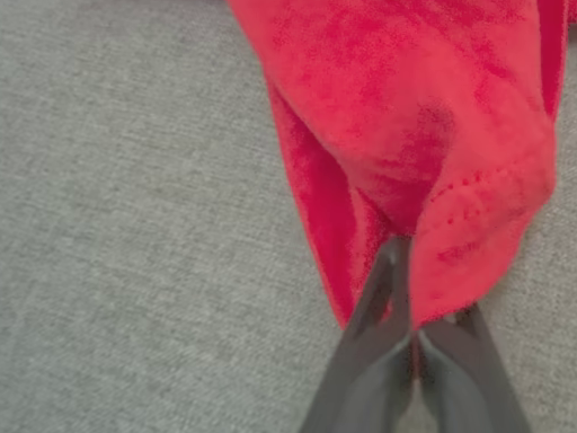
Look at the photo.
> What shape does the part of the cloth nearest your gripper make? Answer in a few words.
A tapering, rounded point
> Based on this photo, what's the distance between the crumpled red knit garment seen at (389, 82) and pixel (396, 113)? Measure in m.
approximately 0.006 m
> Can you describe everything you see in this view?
A bright red, soft-looking cloth hangs or drapes down from the top of the view, with folds and a line of stitching near its lower end. The dark gripper fingers at the bottom are at the tip of the cloth. Behind it is a plain grey, woven-looking surface.
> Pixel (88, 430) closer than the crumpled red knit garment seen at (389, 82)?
no
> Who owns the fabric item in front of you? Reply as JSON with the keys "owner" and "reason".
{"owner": null, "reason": "The photo can't show who owns the fabric item."}
